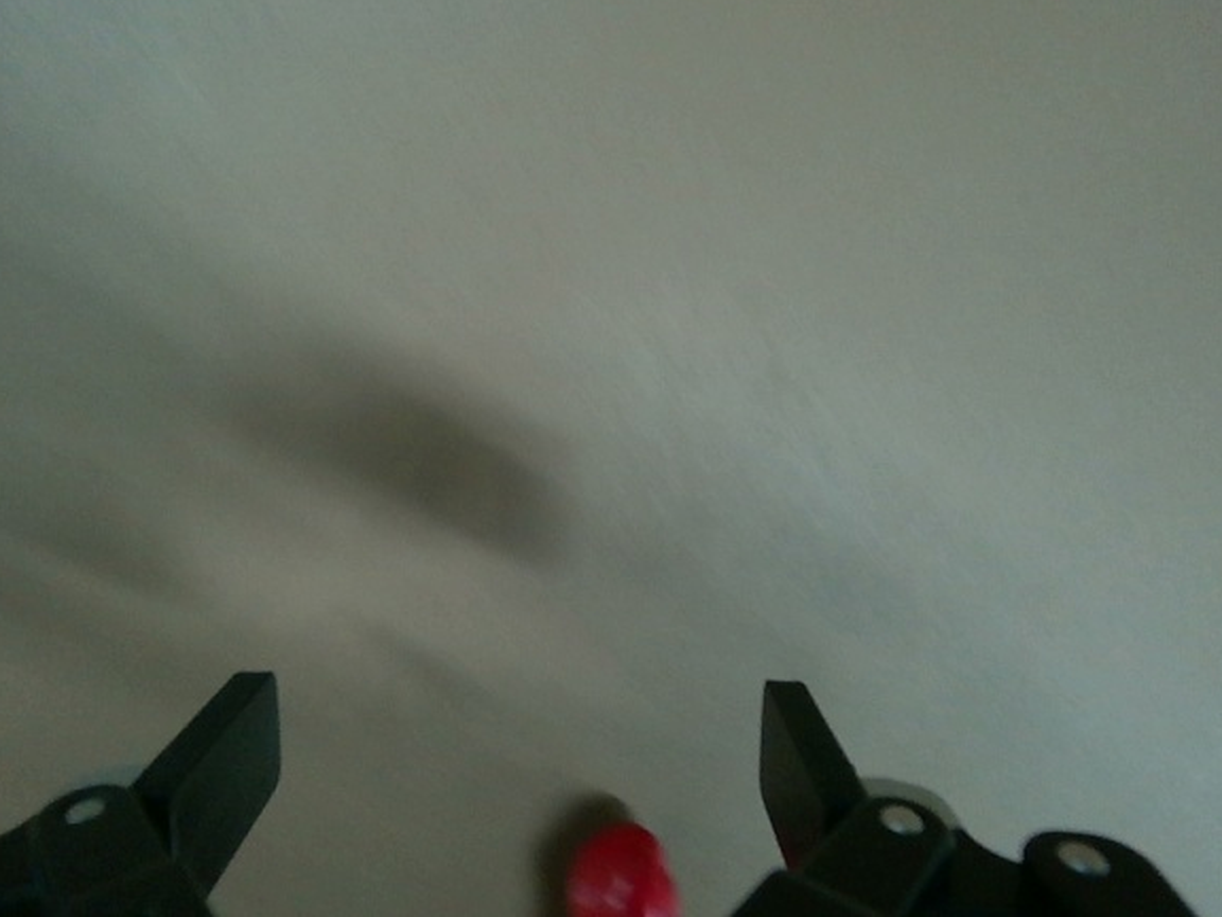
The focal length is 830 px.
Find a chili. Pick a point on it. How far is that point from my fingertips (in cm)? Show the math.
Where the fingertips would meet: at (521, 727), depth ~ 16.4 cm
Chili: at (624, 875), depth ~ 20.8 cm
Forward = object depth - fingertip depth = 20.8 - 16.4 = 4.4 cm
Right of the fingertips ~ 2.4 cm
Down from the fingertips ~ 5.5 cm
Straight-line distance = sqrt(forward**2 + right**2 + down**2) = sqrt(4.4**2 + 2.4**2 + 5.5**2) = 7.4 cm
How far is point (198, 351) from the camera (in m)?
0.18
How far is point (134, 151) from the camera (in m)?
0.17
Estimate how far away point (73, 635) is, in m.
0.18
